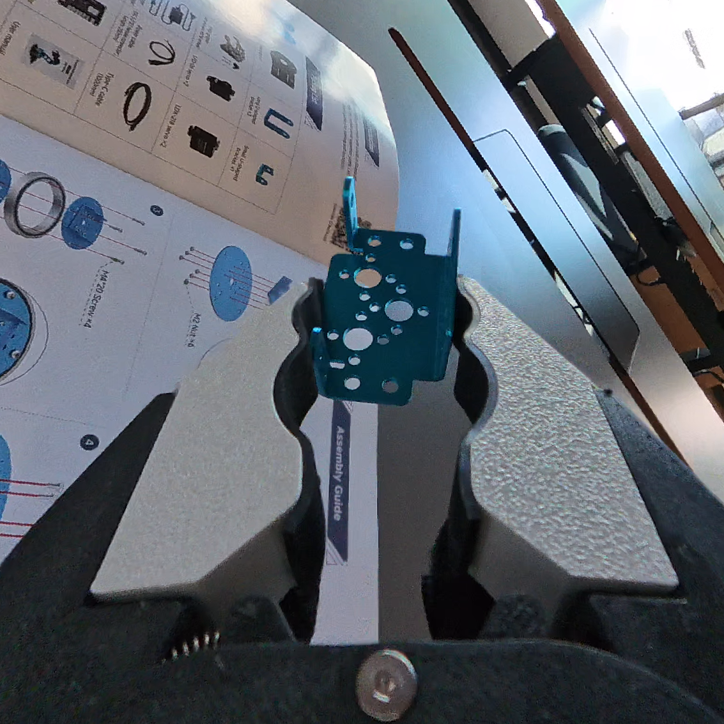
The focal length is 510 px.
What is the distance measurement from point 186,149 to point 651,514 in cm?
22.3

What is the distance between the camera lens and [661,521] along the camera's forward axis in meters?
0.069

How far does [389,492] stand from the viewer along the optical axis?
237mm

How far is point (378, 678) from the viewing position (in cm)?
5.5

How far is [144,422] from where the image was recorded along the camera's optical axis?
0.090m

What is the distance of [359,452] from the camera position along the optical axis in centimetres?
23.5

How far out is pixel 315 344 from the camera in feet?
0.417

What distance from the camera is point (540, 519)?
71 mm

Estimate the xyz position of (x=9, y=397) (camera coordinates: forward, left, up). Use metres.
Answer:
(0.161, 0.103, -0.010)

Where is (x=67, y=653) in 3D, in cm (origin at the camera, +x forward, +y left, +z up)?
(6.1, 3.2, -3.1)

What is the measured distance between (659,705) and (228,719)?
0.040m

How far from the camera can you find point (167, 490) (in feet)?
0.257

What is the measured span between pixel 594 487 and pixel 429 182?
0.328m

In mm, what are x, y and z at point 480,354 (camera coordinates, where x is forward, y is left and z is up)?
(101, -24, 2)

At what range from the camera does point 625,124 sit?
3.381 feet
